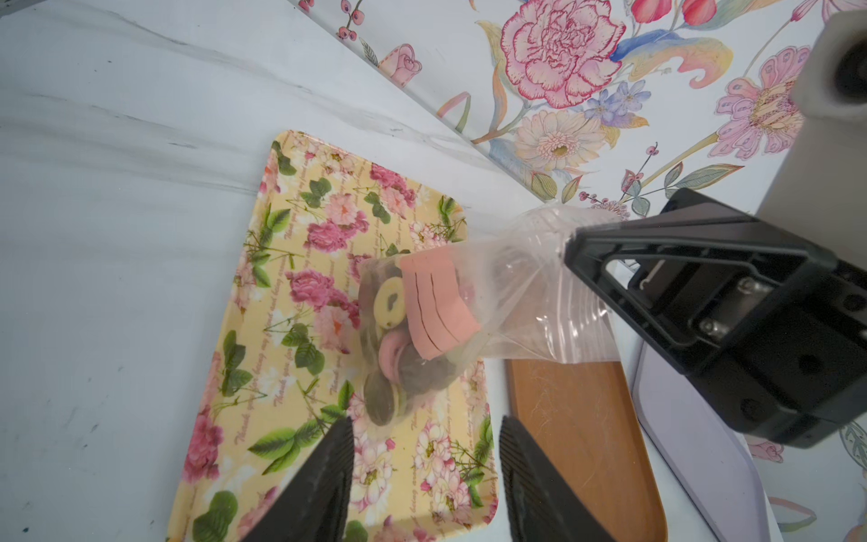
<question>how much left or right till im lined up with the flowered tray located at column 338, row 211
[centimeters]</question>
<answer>Left: 8.3 centimeters</answer>
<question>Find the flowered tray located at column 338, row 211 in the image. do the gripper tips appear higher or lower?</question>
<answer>Lower</answer>
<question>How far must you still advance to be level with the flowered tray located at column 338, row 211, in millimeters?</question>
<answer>208 millimeters</answer>
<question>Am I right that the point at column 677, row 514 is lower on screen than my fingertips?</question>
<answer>Yes</answer>
